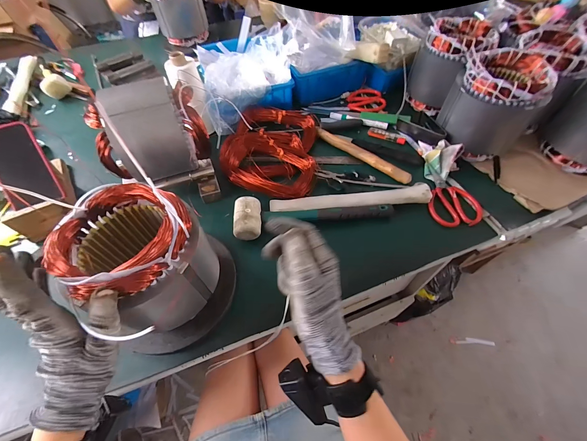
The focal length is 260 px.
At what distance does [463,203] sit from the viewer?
1.620ft

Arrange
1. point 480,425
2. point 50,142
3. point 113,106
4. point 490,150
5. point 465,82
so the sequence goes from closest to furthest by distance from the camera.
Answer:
1. point 113,106
2. point 465,82
3. point 490,150
4. point 50,142
5. point 480,425

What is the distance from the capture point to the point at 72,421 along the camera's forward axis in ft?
0.75

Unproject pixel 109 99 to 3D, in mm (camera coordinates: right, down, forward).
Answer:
(-277, -183, 394)

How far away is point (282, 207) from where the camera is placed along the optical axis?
49.0 cm

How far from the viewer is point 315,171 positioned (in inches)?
20.97

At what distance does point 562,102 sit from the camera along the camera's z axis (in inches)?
20.85

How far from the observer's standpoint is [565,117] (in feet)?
1.71

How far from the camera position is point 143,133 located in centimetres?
39.7

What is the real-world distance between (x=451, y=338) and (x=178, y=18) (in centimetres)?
154.5

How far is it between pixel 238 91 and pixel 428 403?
4.066ft

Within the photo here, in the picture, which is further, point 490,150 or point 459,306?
point 459,306

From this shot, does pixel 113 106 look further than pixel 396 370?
No

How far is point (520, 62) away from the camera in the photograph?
47.5 cm

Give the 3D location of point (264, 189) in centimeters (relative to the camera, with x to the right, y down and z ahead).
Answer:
(-5.8, -6.3, 51.9)

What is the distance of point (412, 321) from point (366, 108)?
2.757ft

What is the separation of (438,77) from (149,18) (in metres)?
1.15

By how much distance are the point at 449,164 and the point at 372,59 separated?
0.29 metres

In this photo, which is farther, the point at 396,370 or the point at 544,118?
the point at 396,370

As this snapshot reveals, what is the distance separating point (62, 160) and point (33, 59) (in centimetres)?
50.3

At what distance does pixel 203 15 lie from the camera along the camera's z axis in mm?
870

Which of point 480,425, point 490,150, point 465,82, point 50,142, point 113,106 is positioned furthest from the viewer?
point 480,425

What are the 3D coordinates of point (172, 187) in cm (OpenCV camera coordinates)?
(-23.1, -6.2, 49.6)
